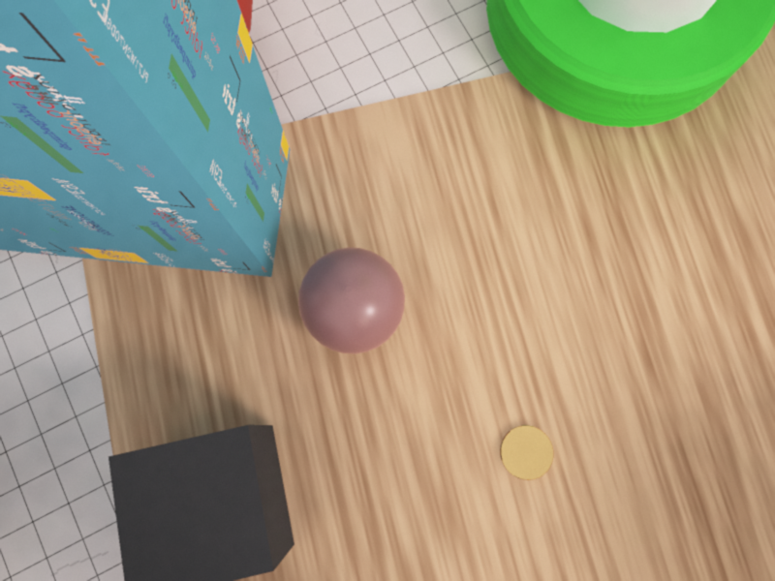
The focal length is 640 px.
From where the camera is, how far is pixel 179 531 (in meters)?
0.199

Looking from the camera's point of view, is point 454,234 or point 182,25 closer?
point 182,25

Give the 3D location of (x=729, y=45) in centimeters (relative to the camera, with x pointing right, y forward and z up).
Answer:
(13.1, 24.5, 9.4)

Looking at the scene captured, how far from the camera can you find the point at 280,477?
0.793ft

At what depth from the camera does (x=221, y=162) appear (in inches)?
7.00

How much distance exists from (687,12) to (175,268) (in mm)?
221

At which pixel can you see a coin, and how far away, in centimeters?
[526, 452], 24.6 centimeters

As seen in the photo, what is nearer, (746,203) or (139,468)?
(139,468)

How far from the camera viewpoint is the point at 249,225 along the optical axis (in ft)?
0.709

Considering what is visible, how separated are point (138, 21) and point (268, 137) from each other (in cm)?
11.4

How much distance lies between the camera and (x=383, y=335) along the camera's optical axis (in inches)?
9.04

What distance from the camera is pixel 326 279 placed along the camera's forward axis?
0.223 meters

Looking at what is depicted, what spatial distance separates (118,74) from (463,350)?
6.86 inches

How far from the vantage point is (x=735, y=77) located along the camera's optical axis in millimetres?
280

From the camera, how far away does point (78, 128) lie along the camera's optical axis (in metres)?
0.134

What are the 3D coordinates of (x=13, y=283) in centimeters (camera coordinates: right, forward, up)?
(-15.4, 26.3, 0.3)

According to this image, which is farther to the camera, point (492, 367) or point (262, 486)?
point (492, 367)

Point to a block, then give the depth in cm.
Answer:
(202, 507), 20.0 cm

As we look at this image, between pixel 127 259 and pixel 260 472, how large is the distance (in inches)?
4.23
